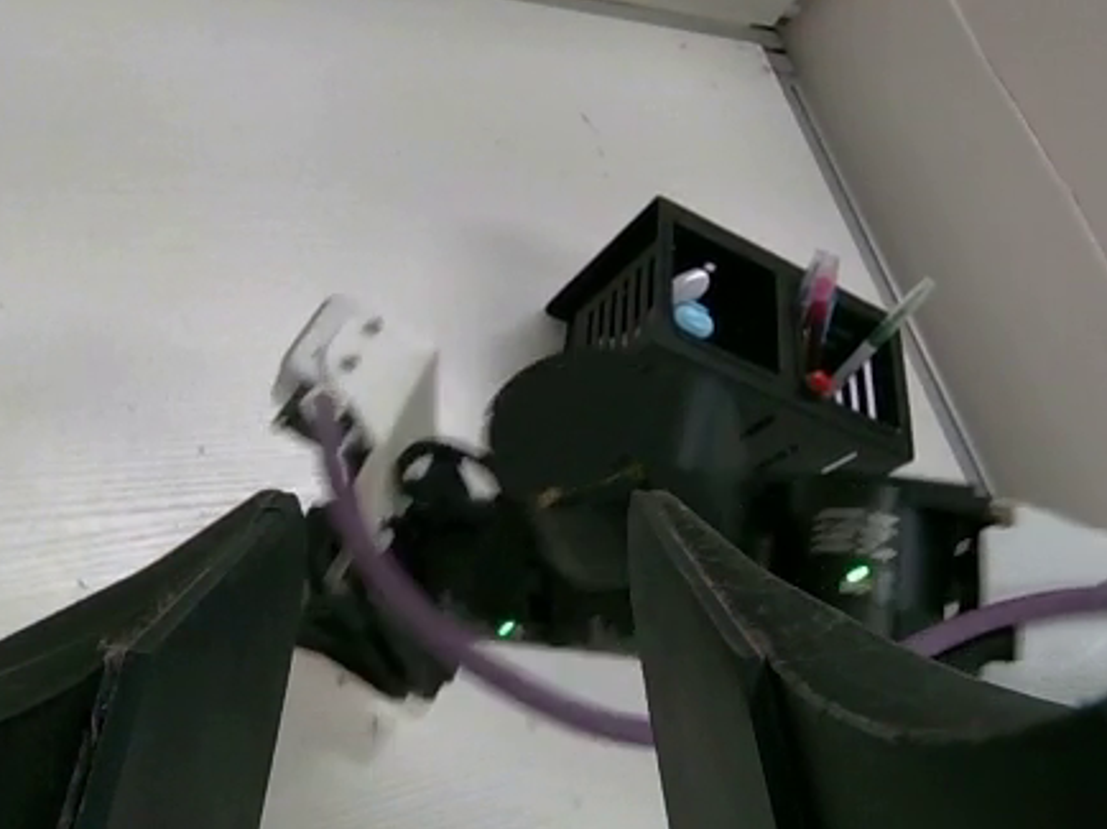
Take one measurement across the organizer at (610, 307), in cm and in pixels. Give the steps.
Real size ≈ 21.3 cm
Opposite edges: (604, 248), (912, 453)
Apparent size = √((912 - 604)² + (453 - 248)²) = 370 px
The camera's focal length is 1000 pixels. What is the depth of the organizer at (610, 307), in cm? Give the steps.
Depth = focal length × real size / apparent size = 1000 × 21.3 / 370 = 57.6 cm
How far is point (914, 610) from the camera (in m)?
0.299
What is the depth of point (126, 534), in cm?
47.1
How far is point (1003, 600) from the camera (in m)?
0.294
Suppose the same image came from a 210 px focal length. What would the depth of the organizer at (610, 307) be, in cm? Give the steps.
Depth = focal length × real size / apparent size = 210 × 21.3 / 370 = 12.1 cm
